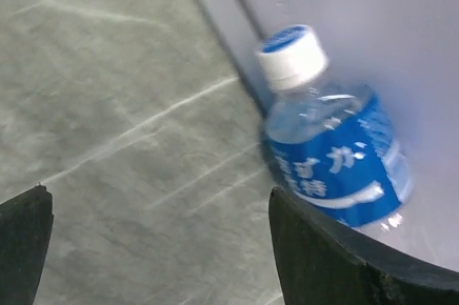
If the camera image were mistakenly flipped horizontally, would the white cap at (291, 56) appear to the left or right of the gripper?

left

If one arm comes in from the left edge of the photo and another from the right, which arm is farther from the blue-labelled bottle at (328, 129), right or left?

left

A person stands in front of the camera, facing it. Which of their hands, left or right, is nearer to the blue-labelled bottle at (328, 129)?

left

